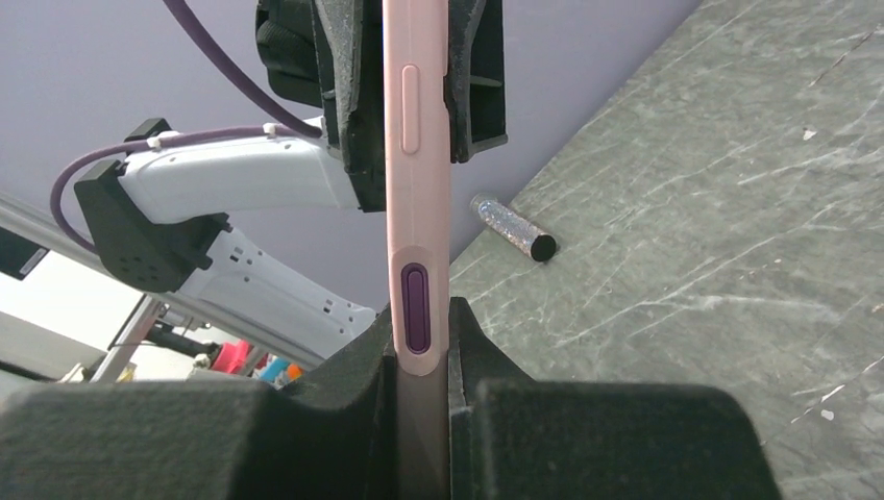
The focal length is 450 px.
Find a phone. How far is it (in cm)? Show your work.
Pixel: (427, 379)
Opposite edges: (387, 249), (448, 248)
Size in the image = √((448 − 387)² + (249 − 248)²) = 61 px
Actual size ≈ 1.2 cm
Depth = focal length × actual size / size in the image = 450 × 1.2 / 61 = 8.9 cm
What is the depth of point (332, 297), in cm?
49.4
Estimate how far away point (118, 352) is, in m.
0.829
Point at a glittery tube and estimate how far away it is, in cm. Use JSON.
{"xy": [529, 239], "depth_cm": 59.0}
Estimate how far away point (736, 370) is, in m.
0.347
